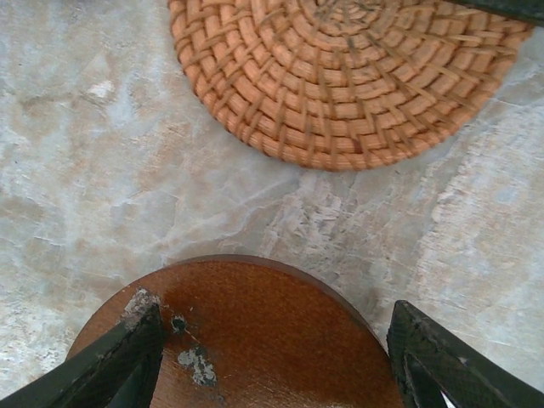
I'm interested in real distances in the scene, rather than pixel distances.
[INFO] dist pixel (121,369) to pixel (472,278): 0.099 meters.
[INFO] pixel (473,35) or pixel (18,182) farther away: Pixel (18,182).
[INFO] camera proximity pixel (384,260) vs pixel (121,369): Pixel (121,369).
[INFO] camera depth of pixel (472,278): 0.100 meters.
